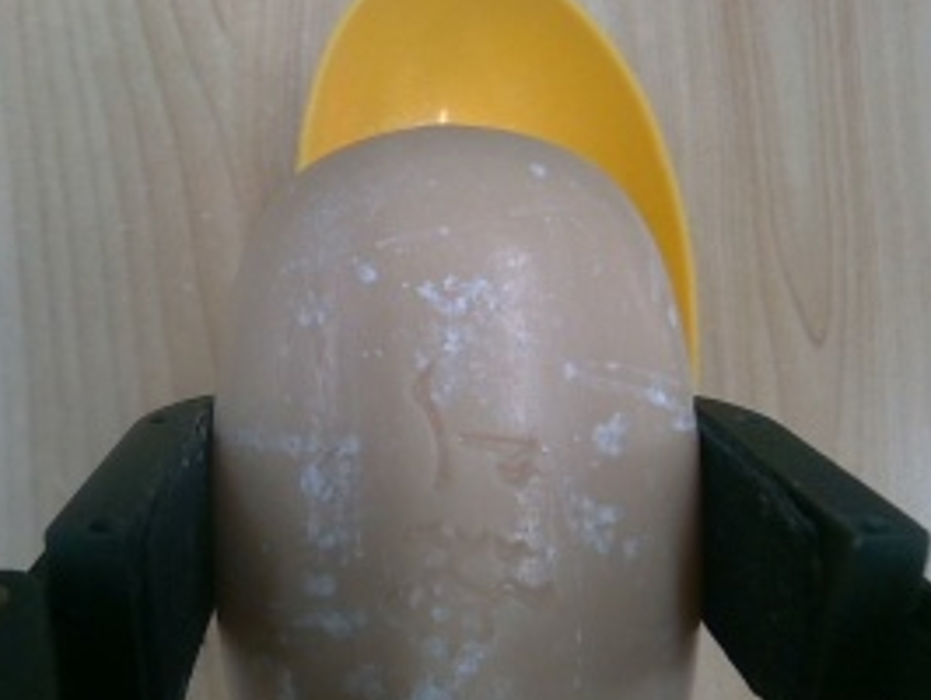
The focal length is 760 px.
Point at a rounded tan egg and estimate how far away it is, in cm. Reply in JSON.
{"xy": [456, 428], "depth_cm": 6.9}
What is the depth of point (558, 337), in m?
0.07
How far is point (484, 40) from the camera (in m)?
0.16
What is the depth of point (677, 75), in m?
0.21
